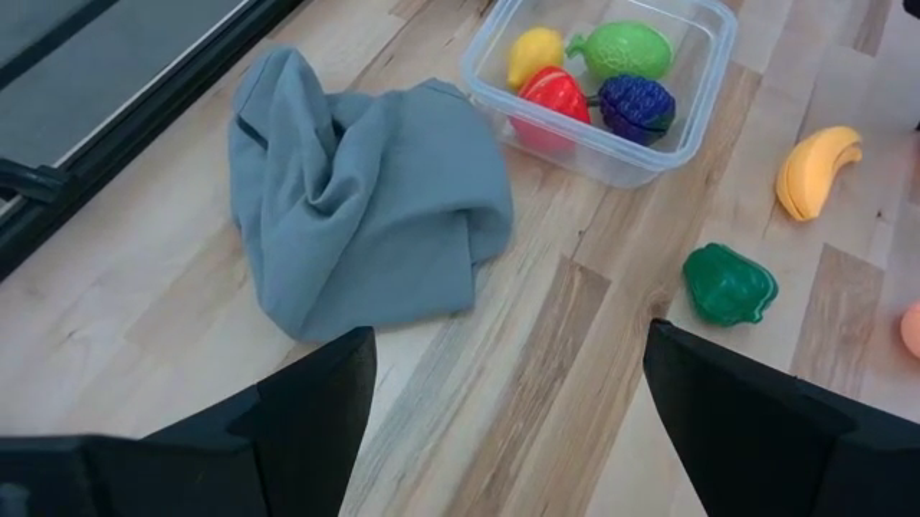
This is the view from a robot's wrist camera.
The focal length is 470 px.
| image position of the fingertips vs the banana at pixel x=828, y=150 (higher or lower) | lower |
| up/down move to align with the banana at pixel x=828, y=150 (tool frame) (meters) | 0.017 up |
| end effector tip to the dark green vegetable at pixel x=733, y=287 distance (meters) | 0.246 |
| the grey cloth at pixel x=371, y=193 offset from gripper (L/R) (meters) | 0.068 left |
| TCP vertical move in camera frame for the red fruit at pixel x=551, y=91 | up |
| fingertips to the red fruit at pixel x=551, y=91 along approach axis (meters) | 0.259 |
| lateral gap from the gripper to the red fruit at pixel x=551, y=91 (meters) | 0.051 right |
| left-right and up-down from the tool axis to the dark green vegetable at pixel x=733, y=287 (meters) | 0.161 right, 0.060 down |
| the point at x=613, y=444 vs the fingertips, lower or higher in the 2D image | lower |
